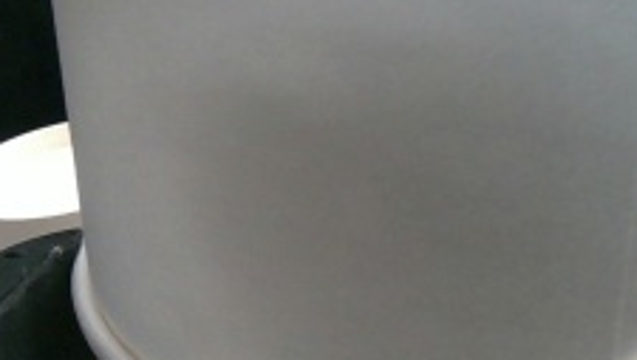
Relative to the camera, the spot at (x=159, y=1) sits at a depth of 50 mm.
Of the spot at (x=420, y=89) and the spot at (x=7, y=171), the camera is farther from the spot at (x=7, y=171).
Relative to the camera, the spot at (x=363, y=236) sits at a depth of 50 mm.
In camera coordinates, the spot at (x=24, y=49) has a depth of 1127 mm.
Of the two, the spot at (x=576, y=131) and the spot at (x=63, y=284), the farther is the spot at (x=63, y=284).
